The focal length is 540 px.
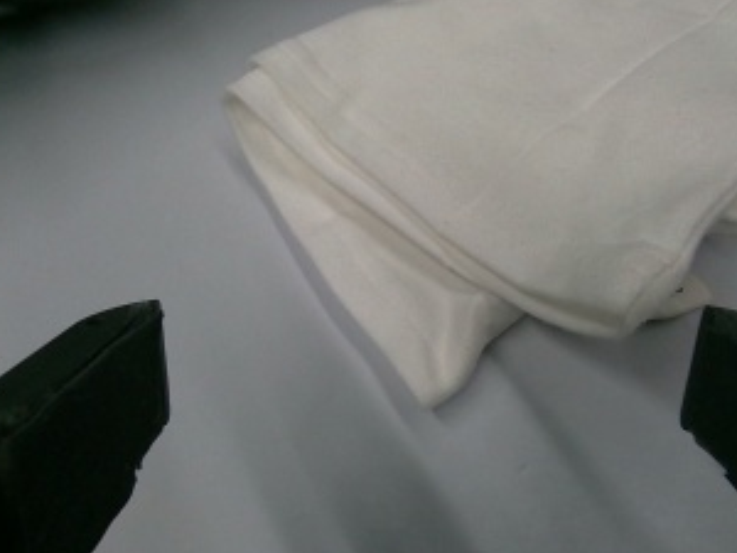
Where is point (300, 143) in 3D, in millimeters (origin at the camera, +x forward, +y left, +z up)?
(163, 21, 40)

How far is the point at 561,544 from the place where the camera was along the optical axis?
115 mm

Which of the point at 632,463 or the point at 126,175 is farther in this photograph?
the point at 126,175

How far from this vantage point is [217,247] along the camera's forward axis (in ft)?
0.566

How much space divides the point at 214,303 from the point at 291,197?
4.0 cm

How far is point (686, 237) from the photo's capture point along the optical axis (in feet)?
0.341

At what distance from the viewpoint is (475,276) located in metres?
0.134

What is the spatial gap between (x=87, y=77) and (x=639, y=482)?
0.827 ft

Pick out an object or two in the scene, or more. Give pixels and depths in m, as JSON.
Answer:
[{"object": "folded white cloth", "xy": [536, 141], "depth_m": 0.141}]

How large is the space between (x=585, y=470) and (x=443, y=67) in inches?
4.68

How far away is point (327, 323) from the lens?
152 mm

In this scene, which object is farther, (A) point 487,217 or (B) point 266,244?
(B) point 266,244

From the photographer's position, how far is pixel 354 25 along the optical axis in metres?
0.177

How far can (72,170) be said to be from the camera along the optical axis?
20.3 cm

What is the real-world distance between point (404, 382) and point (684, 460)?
0.065 m

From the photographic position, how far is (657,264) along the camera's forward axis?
10.2cm

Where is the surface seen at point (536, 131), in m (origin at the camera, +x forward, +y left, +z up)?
(0.143, -0.045, 0.039)

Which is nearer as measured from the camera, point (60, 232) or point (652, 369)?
point (652, 369)
